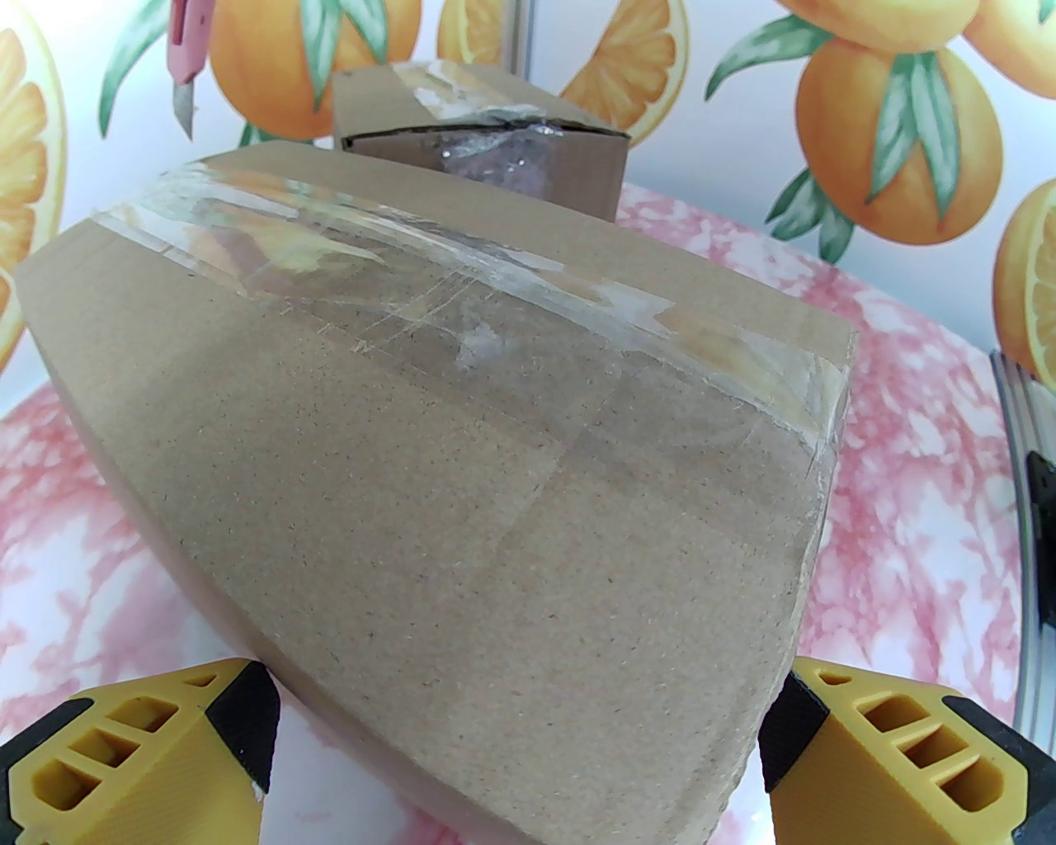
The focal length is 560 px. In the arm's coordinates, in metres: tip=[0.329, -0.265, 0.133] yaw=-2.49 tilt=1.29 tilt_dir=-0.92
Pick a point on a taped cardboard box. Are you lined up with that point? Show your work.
Taped cardboard box: pixel (504, 502)
Where the gripper would land if lowered straight down: (484, 682)
Error right in the picture ≈ 0.003 m
Error up in the picture ≈ 0.023 m
Picture right, in the arm's axes = (cos(yaw), sin(yaw)) = (cos(-2.49), sin(-2.49)) = (-0.795, -0.606)
Picture up, in the arm's axes = (-sin(yaw), cos(yaw)) = (0.606, -0.795)
Move = error right * picture right + error up * picture up = 0.003 * (-0.795, -0.606) + 0.023 * (0.606, -0.795) = (0.012, -0.020) m
Target = tip + move = (0.329, -0.265) + (0.012, -0.020) = (0.341, -0.285) m
Distance to move = sqrt(0.012^2 + (-0.020)^2) = 0.023 m
Lined up (within 0.02 m)? 0.023 >= 0.02, so no
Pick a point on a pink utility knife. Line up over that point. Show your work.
Pink utility knife: pixel (192, 16)
Where the gripper would land if lowered straight down: (484, 682)
Error right in the picture ≈ -0.099 m
Error up in the picture ≈ 0.140 m
Picture right, in the arm's axes = (cos(yaw), sin(yaw)) = (cos(-2.49), sin(-2.49)) = (-0.795, -0.606)
Picture up, in the arm's axes = (-sin(yaw), cos(yaw)) = (0.606, -0.795)
Move = error right * picture right + error up * picture up = -0.099 * (-0.795, -0.606) + 0.140 * (0.606, -0.795) = (0.164, -0.051) m
Target = tip + move = (0.329, -0.265) + (0.164, -0.051) = (0.493, -0.316) m
Distance to move = sqrt(0.164^2 + (-0.051)^2) = 0.172 m
Lined up before moving (within 0.02 m)? 0.172 >= 0.02, so no
